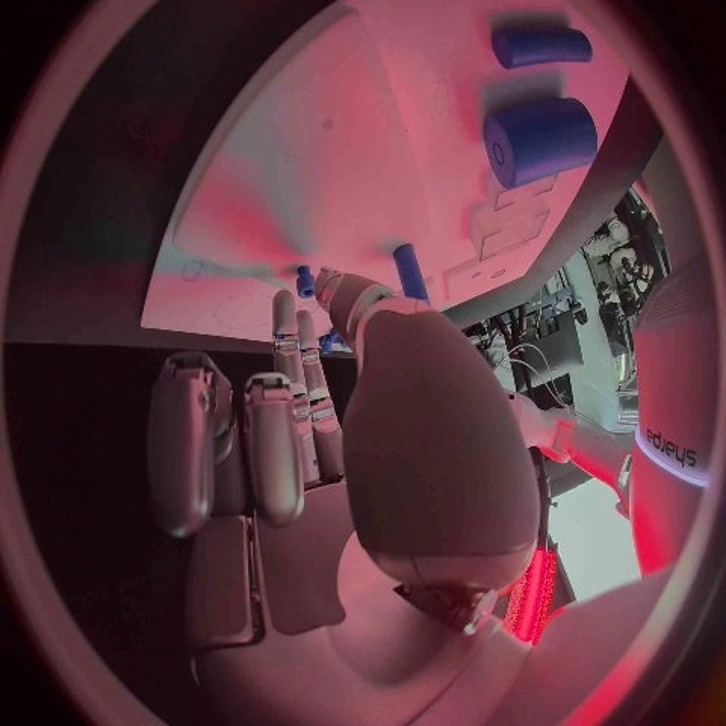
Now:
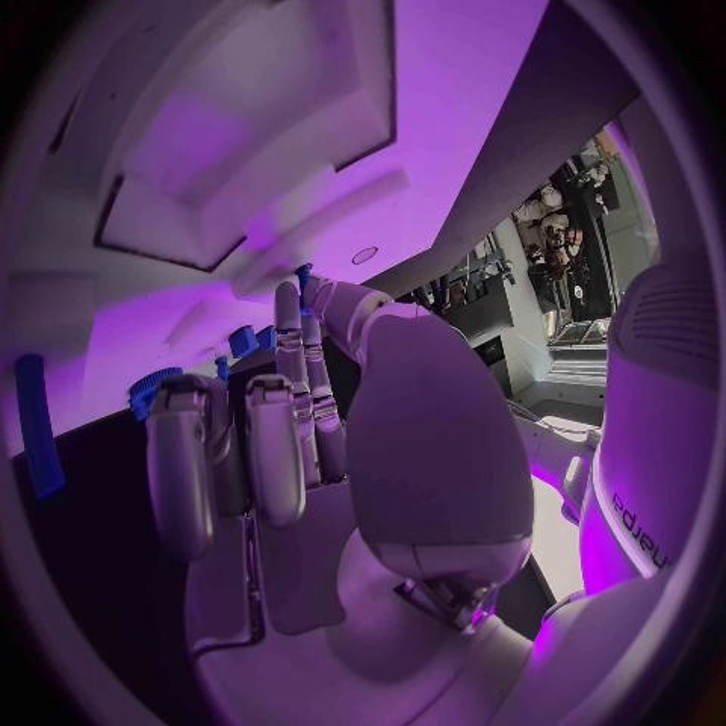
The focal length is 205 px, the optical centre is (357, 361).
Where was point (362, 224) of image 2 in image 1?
[506, 258]
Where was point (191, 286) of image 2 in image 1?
[440, 266]
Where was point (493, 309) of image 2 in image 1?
[564, 345]
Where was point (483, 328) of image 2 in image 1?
[553, 365]
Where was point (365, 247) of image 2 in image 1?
[500, 270]
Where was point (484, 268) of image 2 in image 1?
[556, 304]
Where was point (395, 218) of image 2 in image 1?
[516, 257]
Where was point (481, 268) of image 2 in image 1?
[553, 304]
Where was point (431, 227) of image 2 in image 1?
[527, 263]
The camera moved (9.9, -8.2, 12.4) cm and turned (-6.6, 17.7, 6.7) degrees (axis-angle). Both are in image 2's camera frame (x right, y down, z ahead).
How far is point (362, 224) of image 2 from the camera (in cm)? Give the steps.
Match in image 1: (506, 258)
Lens distortion: too large to triangulate
Depth by eye ≈ 10.6 cm
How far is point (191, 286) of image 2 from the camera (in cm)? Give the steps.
Match in image 1: (440, 266)
Lens distortion: too large to triangulate
Depth by eye ≈ 8.1 cm
